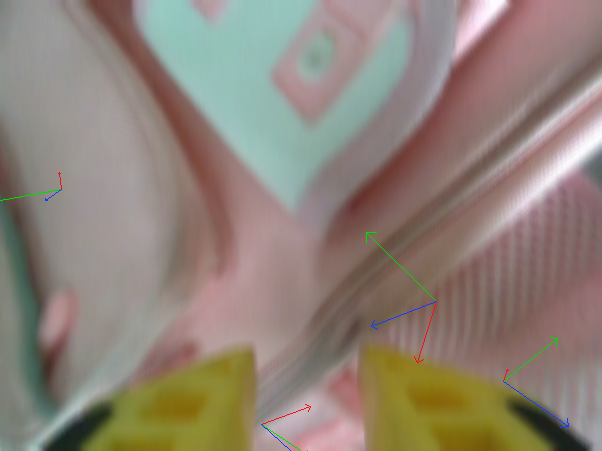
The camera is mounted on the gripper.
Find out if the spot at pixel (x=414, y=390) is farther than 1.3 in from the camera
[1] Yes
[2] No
[1]

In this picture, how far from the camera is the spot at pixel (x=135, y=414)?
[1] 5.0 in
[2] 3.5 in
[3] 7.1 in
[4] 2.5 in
[4]

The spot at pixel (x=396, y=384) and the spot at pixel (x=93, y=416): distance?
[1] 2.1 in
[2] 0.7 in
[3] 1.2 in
[1]

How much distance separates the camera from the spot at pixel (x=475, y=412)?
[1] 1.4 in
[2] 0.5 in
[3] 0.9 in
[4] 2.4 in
[4]

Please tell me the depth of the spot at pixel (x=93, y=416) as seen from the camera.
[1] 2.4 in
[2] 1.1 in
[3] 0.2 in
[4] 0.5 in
[1]

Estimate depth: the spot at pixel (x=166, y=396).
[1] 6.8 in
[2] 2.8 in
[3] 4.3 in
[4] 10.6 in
[2]

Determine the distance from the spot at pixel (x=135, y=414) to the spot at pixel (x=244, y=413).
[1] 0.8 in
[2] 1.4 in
[1]

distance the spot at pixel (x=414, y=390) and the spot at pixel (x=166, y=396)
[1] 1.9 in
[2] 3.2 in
[1]

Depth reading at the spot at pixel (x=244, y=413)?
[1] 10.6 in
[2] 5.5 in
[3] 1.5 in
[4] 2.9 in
[4]

